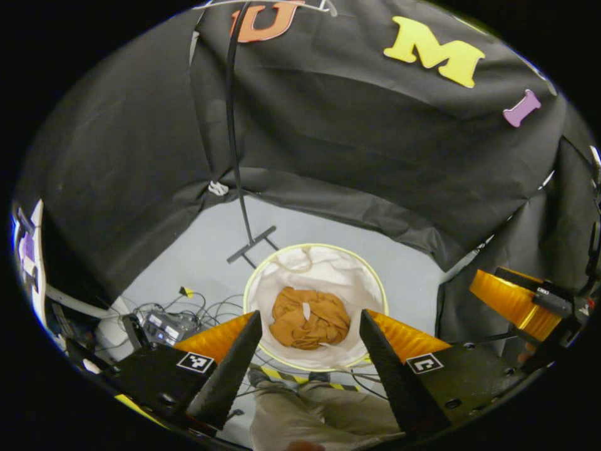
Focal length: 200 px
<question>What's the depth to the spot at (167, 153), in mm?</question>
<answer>738 mm.</answer>
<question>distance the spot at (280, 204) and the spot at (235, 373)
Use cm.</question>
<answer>107.8 cm.</answer>
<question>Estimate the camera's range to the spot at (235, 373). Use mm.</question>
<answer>77 mm.</answer>
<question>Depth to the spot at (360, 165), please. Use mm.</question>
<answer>786 mm.</answer>
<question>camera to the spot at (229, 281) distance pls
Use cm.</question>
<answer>90.3 cm.</answer>
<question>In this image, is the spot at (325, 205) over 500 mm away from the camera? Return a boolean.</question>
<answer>True</answer>
